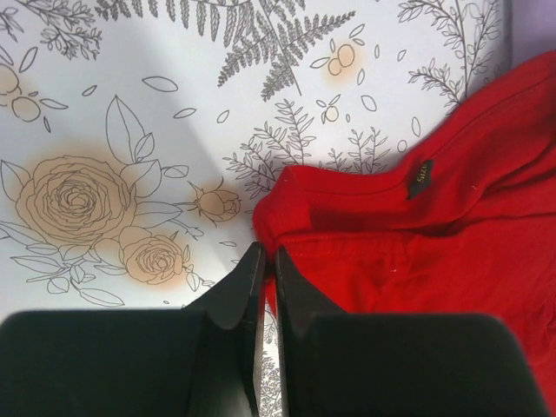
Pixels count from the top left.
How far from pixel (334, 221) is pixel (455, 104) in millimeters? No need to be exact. 85
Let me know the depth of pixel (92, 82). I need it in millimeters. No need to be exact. 119
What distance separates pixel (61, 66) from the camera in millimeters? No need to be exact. 114
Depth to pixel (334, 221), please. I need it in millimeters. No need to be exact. 172
